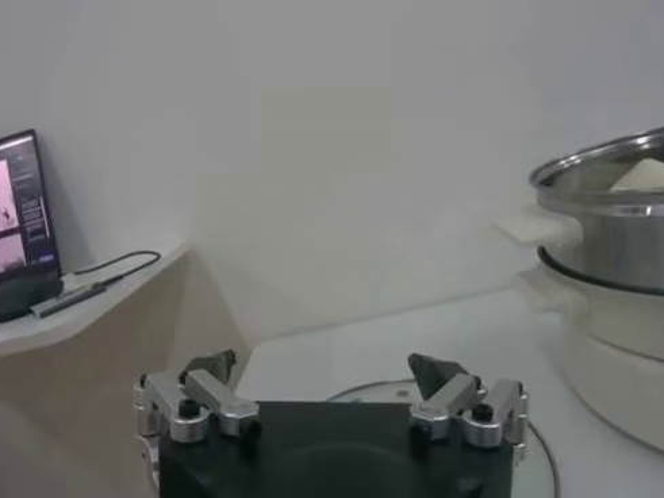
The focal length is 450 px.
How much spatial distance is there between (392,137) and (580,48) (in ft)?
0.912

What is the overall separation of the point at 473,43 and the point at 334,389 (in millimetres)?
512

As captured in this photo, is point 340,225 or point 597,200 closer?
point 597,200

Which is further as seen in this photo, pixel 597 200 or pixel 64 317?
pixel 64 317

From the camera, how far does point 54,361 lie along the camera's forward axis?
2.669ft

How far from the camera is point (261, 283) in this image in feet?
2.457

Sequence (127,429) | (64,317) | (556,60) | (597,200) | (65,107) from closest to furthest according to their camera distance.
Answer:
1. (597,200)
2. (64,317)
3. (556,60)
4. (65,107)
5. (127,429)

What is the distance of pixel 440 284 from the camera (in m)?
0.726

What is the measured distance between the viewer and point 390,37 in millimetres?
643

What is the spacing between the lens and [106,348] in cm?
79.9

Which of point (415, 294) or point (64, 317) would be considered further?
point (415, 294)

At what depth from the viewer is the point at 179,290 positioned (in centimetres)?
76.3

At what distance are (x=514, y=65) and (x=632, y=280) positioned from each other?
42.5 centimetres

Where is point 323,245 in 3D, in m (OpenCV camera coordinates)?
(-0.014, -0.005, 0.725)

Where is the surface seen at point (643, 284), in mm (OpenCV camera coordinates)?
(216, 25, 319)

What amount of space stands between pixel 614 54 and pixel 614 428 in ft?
1.639

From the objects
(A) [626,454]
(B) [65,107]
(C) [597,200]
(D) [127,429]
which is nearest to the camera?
(C) [597,200]

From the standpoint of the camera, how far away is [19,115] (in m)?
0.709

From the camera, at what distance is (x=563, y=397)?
17.80 inches

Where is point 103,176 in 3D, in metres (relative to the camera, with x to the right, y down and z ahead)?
(-0.384, -0.121, 0.723)

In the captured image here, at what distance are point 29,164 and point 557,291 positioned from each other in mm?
785

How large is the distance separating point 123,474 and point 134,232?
1.658ft

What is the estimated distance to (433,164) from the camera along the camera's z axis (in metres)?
0.682
